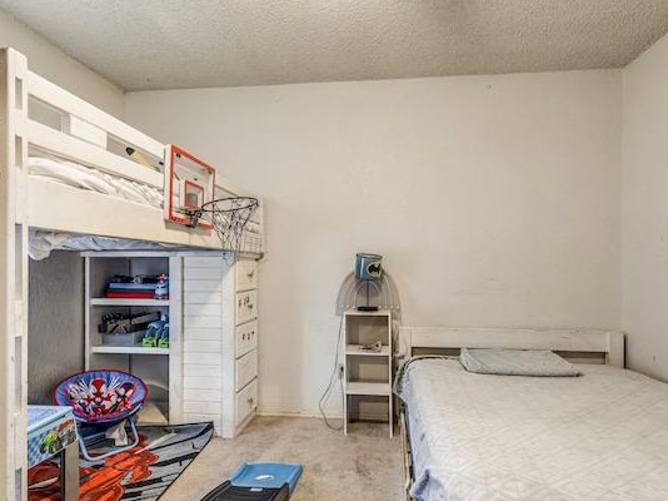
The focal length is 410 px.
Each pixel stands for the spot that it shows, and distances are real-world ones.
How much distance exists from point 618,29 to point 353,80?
165 centimetres

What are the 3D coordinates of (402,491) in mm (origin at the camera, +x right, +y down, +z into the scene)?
(341, 1207, 1982)

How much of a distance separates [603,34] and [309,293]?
2473 mm

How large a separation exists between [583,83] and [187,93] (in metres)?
2.92

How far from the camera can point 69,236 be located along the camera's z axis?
1.37 m

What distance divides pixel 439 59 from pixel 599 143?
126cm

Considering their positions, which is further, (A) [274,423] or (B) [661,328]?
(A) [274,423]

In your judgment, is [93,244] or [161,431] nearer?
[93,244]

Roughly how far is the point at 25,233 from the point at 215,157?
2.22 m

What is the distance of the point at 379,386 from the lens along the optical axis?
2785 mm

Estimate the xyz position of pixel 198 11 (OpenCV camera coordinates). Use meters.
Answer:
(-0.73, -1.28, 2.25)

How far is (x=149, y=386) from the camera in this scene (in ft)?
10.4

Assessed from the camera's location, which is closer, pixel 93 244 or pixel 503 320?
pixel 93 244

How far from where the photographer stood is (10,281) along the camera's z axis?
1.04 metres

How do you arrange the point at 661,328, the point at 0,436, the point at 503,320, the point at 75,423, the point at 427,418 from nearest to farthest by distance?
the point at 0,436, the point at 427,418, the point at 75,423, the point at 661,328, the point at 503,320

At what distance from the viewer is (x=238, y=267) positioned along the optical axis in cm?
274

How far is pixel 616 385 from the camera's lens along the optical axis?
2081mm

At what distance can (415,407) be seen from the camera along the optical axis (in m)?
1.89

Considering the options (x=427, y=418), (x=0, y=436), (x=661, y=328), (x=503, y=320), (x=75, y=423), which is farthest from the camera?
(x=503, y=320)

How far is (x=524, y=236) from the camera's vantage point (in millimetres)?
2875

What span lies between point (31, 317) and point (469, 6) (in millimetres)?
3049

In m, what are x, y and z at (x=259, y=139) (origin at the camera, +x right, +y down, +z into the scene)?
(-0.57, -0.85, 3.15)

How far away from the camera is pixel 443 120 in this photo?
2.97m
